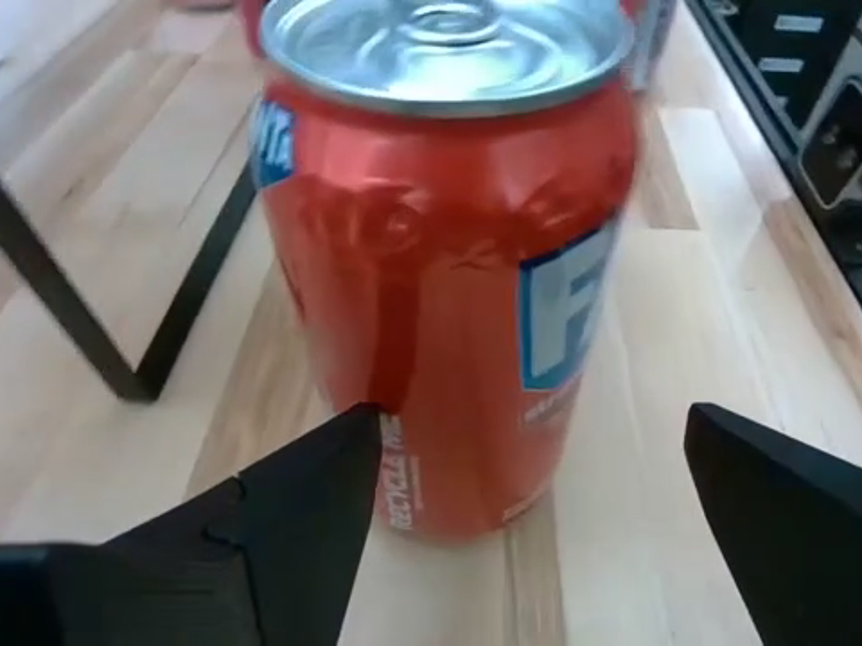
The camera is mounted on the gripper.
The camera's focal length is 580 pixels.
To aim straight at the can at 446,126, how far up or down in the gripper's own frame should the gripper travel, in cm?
up by 5.4 centimeters
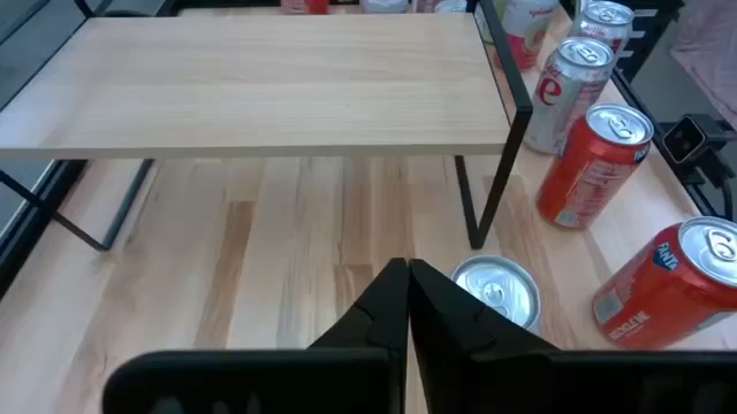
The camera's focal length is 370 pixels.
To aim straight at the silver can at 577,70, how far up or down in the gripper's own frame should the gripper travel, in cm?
up by 6.0 centimeters
